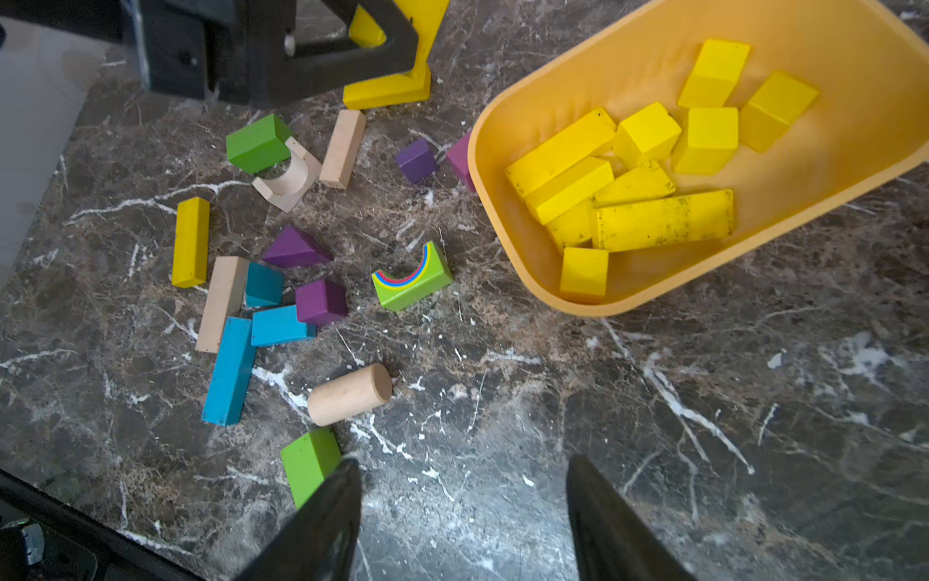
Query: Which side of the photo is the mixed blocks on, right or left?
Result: Left
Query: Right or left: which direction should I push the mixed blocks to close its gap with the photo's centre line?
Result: Right
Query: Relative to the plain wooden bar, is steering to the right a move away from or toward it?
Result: Away from
